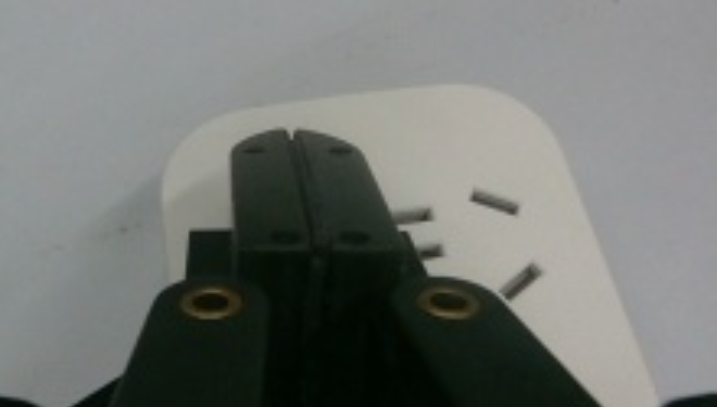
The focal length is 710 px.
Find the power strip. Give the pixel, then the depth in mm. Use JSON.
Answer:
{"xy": [558, 314], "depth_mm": 114}

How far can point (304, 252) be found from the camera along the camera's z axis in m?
0.080

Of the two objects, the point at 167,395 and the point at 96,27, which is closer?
the point at 167,395

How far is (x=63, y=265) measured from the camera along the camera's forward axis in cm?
13.6

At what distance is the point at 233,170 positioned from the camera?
3.89 inches

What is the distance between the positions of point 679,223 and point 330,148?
0.295 ft

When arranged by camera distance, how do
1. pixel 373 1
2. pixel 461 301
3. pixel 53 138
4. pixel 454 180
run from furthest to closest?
1. pixel 373 1
2. pixel 53 138
3. pixel 454 180
4. pixel 461 301

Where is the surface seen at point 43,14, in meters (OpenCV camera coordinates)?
(-0.078, -0.047, 0.167)

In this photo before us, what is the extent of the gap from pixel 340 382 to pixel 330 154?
1.33 inches

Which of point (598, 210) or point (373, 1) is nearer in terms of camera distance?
point (598, 210)

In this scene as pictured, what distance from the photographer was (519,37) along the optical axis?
179mm

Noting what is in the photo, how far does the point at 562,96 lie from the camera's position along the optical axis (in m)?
0.172

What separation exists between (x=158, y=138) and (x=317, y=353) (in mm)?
87

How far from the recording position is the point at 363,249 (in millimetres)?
81

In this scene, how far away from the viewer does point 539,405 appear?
64 mm

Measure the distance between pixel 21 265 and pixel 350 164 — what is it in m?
0.078

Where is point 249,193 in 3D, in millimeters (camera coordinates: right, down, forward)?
(-15, -1, 93)

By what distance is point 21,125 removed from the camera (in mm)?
150
